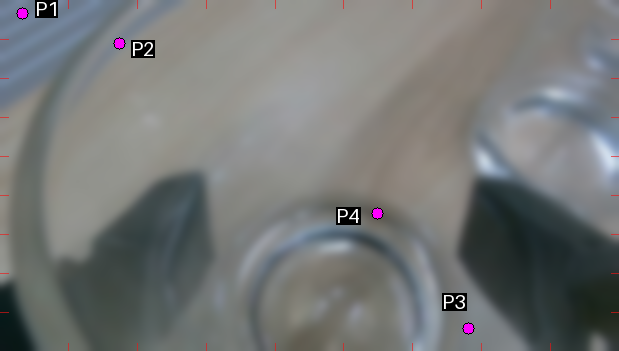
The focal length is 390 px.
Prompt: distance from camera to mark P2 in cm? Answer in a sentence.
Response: The camera is 17.0cm from mark P2.

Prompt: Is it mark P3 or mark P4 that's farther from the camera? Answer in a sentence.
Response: The more distant is mark P4.

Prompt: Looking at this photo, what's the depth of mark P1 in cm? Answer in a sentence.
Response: The camera is 18.1cm from mark P1.

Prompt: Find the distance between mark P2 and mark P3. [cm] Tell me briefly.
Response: Straight line: 17.4cm.

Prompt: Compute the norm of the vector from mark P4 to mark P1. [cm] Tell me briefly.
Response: About 19.0cm, straight-line.

